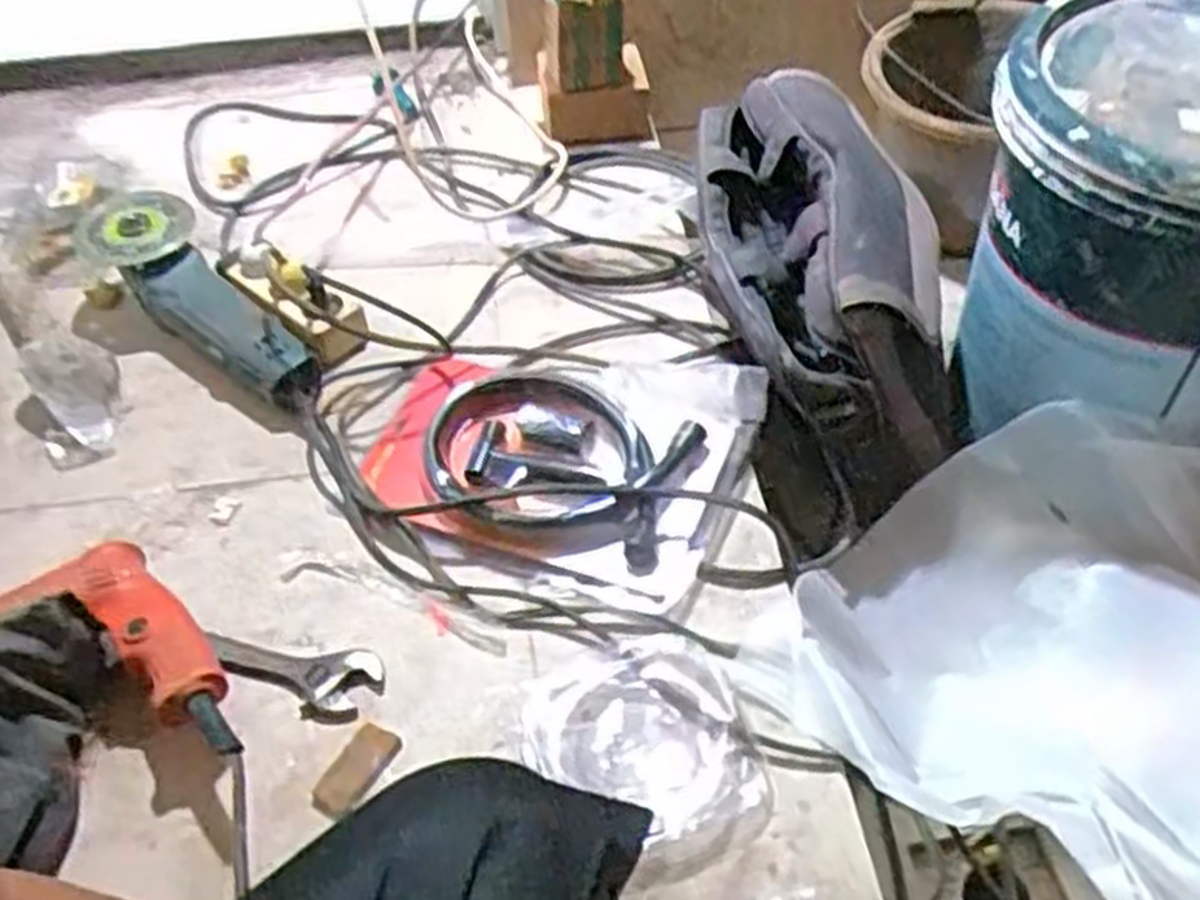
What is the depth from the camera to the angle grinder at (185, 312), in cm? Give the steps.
Edges: (103, 200), (309, 399)
Actual size parallel to the image plane: about 25.4 cm
Size in pixels = sqrt((309 - 103)^2 + (399 - 200)^2) = 286 px
Focal length: about 1090 px
Depth = focal length * actual size / size in pixels = 1090 * 25.4 / 286 = 96.8 cm
